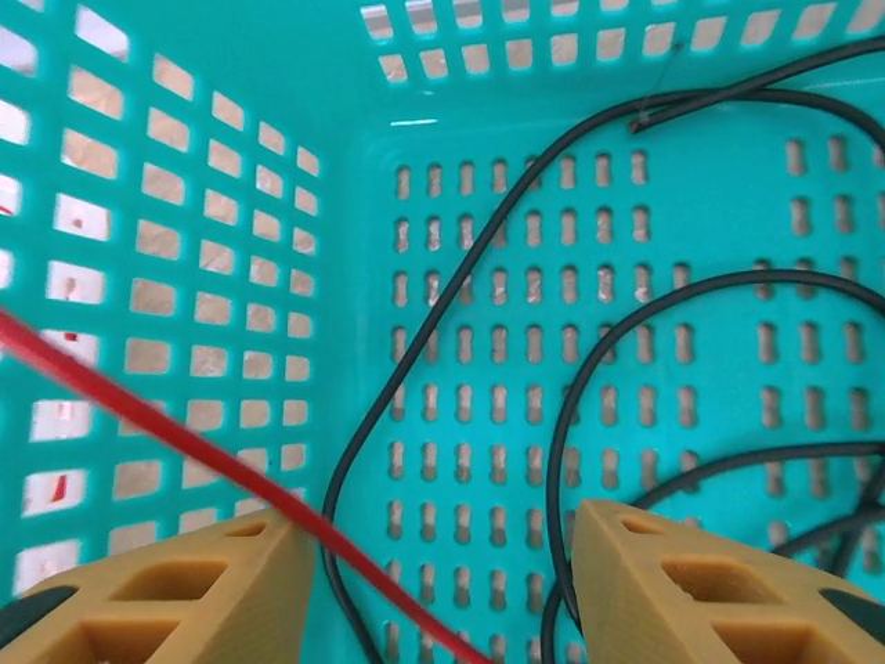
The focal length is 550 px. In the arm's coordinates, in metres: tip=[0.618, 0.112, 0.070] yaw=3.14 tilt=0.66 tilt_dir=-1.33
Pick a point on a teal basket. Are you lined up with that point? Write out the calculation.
Teal basket: at (281, 169)
Spot straight below the gripper: (476, 493)
Error right in the picture ≈ -0.042 m
Error up in the picture ≈ 0.076 m
Picture right, in the arm's axes = (cos(yaw), sin(yaw)) = (cos(3.14), sin(3.14)) = (-1.000, 0.002)
Picture up, in the arm's axes = (-sin(yaw), cos(yaw)) = (-0.002, -1.000)
Move = error right * picture right + error up * picture up = -0.042 * (-1.000, 0.002) + 0.076 * (-0.002, -1.000) = (0.042, -0.076) m
Target = tip + move = (0.618, 0.112) + (0.042, -0.076) = (0.660, 0.036) m
Distance to move = sqrt(0.042^2 + (-0.076)^2) = 0.087 m
Lined up (within 0.02 m)? 0.087 >= 0.02, so no
